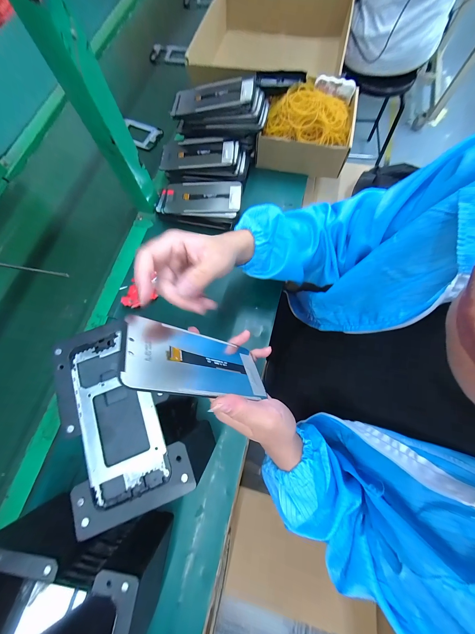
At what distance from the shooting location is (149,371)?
176 millimetres

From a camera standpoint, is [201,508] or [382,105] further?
[382,105]

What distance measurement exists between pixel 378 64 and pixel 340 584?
1.729 metres

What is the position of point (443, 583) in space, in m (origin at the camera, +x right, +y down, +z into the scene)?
(0.145, 0.187, 0.159)

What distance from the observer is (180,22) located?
82.9 cm

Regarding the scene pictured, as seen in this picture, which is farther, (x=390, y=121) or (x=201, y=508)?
(x=390, y=121)

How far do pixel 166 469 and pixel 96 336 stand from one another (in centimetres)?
15.9

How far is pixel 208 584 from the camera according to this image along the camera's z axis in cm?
32.8

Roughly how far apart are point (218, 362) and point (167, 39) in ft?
4.255

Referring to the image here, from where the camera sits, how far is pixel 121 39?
0.809 m

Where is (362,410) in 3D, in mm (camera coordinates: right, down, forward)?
(147, 110, 267)

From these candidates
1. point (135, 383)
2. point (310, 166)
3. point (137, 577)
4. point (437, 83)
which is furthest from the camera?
point (437, 83)

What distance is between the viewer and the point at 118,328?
256 millimetres

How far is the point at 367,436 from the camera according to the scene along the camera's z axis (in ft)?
0.755

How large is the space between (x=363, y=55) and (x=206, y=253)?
4.688ft

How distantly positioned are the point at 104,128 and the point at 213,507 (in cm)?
58.6

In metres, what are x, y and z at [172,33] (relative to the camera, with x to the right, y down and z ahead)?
(-0.243, -1.063, 0.850)

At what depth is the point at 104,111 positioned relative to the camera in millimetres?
318

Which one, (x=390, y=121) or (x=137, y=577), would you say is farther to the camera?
(x=390, y=121)

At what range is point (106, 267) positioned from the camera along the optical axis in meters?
0.490

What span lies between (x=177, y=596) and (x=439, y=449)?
1.334ft

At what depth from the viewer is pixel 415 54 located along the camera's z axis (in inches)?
41.36

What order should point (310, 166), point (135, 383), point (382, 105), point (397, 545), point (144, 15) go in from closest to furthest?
point (135, 383)
point (397, 545)
point (310, 166)
point (144, 15)
point (382, 105)
